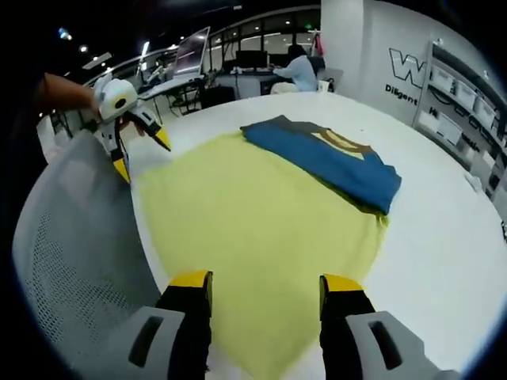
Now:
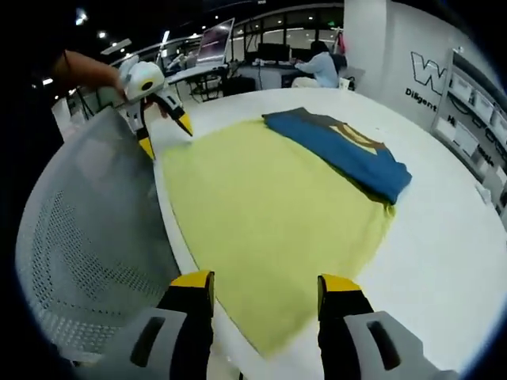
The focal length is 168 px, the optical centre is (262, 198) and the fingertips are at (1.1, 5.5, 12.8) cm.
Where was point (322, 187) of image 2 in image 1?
[309, 203]
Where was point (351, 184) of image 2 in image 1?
[339, 196]
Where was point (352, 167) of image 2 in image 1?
[339, 177]
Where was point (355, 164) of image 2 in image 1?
[341, 173]
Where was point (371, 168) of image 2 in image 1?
[358, 175]
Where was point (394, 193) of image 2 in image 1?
[386, 202]
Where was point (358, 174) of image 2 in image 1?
[345, 184]
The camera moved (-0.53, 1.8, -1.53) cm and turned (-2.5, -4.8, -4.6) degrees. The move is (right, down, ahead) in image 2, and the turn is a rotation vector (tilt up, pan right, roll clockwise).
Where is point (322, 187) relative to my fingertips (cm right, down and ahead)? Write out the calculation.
Match in image 1: (309, 203)
Lens distortion: too large to triangulate
Estimated depth ≈ 22.8 cm
Right of the camera ≈ 8.5 cm
Down from the camera ≈ -1.6 cm
Offset = (right, down, depth) − fingertips = (8.5, -1.6, 22.8) − (1.1, 5.5, 12.8) = (7.4, -7.1, 10.0) cm
Would the fingertips close on that exact spot? no
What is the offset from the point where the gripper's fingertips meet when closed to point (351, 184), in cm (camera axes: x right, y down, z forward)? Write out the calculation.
Match in image 1: (339, 196)
Lens distortion: too large to triangulate
Estimated depth ≈ 23.1 cm
Right of the camera ≈ 13.5 cm
Down from the camera ≈ -2.0 cm
Offset = (right, down, depth) − fingertips = (13.5, -2.0, 23.1) − (1.1, 5.5, 12.8) = (12.4, -7.5, 10.3) cm
Would the fingertips close on that exact spot? no
